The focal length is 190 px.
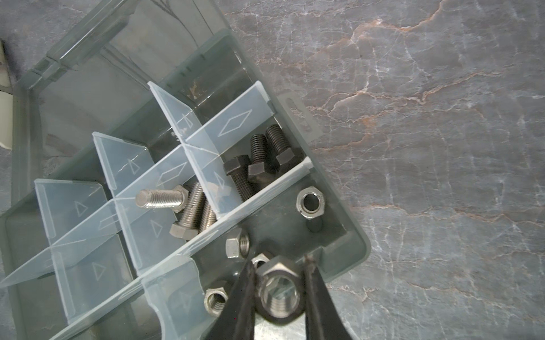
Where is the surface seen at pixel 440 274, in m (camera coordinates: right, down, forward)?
(0.123, 0.080, 0.147)

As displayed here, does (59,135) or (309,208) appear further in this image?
(59,135)

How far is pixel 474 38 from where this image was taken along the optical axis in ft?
0.537

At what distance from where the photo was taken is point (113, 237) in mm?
207

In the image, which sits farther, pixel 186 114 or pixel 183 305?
pixel 186 114

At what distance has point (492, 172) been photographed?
0.148 m

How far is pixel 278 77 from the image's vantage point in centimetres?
20.0

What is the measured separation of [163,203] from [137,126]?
3.21 inches

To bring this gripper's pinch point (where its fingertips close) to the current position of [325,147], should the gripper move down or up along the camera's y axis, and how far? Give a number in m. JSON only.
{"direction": "up", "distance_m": 0.064}

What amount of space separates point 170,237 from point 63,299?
82mm

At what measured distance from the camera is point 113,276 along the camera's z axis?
0.187 meters

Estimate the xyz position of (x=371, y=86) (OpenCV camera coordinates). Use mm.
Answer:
(84, -66, 177)

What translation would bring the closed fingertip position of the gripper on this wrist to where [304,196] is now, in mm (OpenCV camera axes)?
(23, -24, 70)

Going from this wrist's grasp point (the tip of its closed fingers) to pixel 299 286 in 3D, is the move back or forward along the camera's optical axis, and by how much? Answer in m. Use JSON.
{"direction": "back", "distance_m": 0.018}

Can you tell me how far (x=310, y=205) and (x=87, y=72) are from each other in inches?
13.31

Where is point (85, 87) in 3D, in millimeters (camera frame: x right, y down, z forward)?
(-259, -94, 256)

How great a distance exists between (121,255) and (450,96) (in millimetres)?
347

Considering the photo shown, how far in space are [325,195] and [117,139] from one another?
0.205 metres

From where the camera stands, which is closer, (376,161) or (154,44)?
(376,161)

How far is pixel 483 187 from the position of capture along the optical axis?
0.148m

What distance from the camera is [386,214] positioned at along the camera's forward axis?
16.1 cm

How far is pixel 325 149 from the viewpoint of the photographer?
0.179 m

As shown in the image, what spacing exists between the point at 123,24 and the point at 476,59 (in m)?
0.396

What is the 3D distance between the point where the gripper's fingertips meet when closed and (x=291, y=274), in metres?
0.012

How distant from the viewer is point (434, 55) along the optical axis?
0.169m
